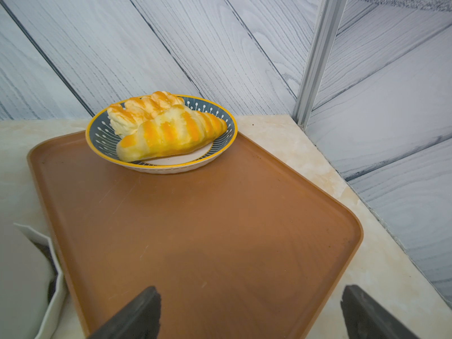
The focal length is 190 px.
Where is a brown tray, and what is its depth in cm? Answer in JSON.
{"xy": [243, 243], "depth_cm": 20.6}
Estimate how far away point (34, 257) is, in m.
0.154
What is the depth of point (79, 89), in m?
0.319
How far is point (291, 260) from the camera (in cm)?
20.0
